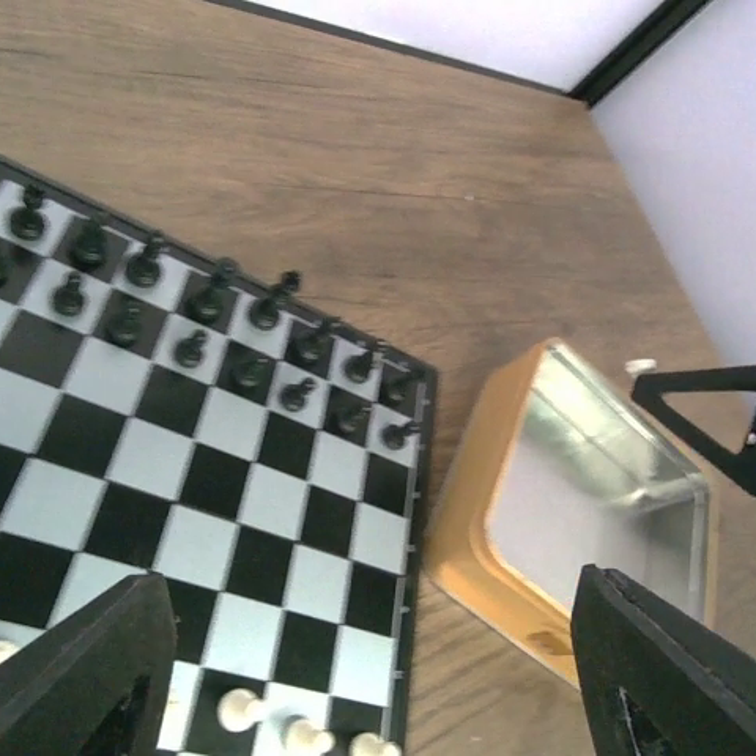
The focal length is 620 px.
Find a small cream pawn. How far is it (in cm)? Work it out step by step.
Pixel: (240, 709)
Edge pixels: (218, 710), (263, 710)
Span in the image = 263 - 218 = 45 px
Real span ≈ 1.9 cm
Depth = focal length · real span / span in the image = 620 · 1.9 / 45 = 26.2 cm
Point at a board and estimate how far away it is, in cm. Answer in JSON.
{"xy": [46, 460], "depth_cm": 26.0}
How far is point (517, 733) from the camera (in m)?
0.348
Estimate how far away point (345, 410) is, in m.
0.354
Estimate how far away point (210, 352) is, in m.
0.324
